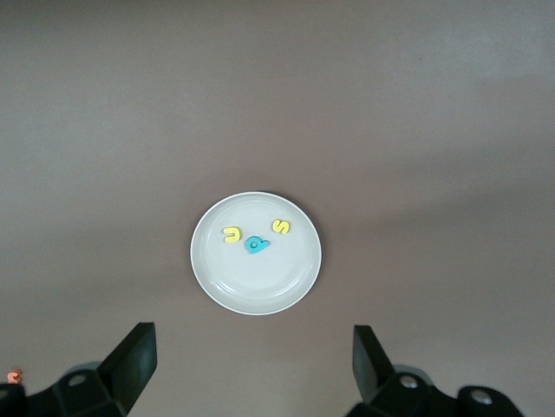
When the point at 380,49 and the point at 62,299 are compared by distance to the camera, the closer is the point at 380,49.
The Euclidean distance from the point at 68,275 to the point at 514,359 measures 76.2 cm.
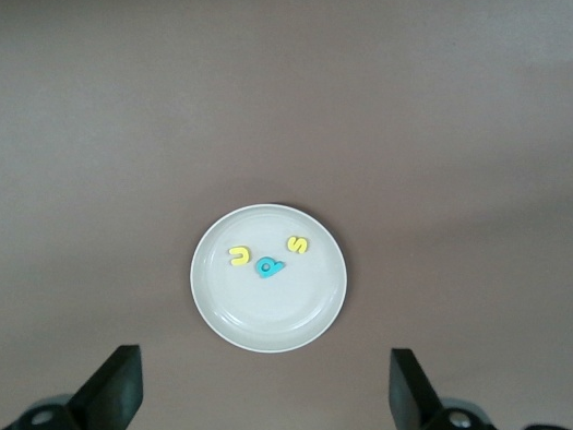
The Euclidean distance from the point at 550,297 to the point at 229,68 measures 50.7 cm.
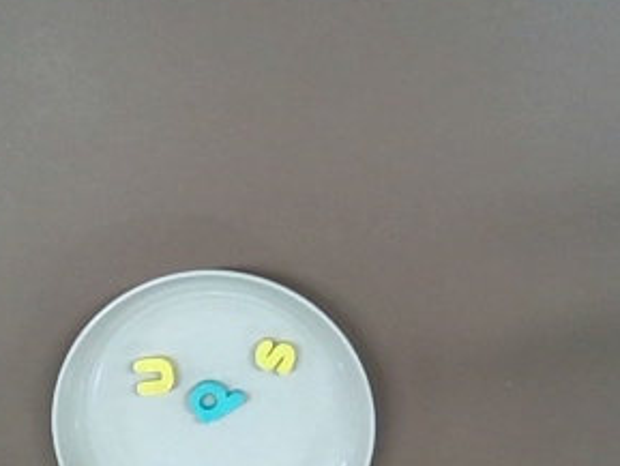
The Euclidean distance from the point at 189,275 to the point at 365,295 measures 10.9 cm.
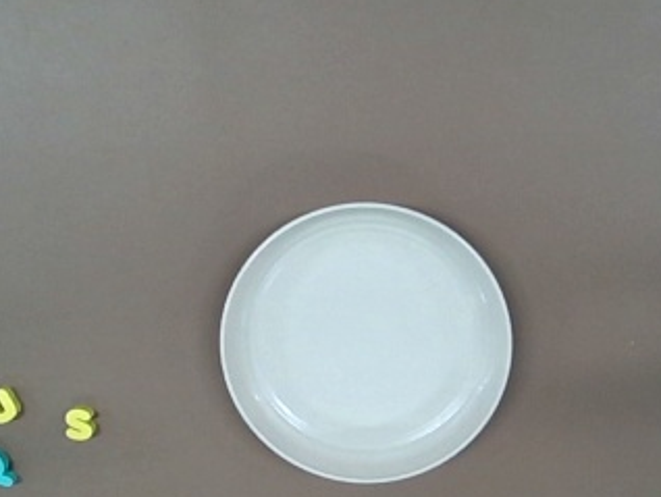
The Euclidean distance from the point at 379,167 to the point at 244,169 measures 9.1 cm.
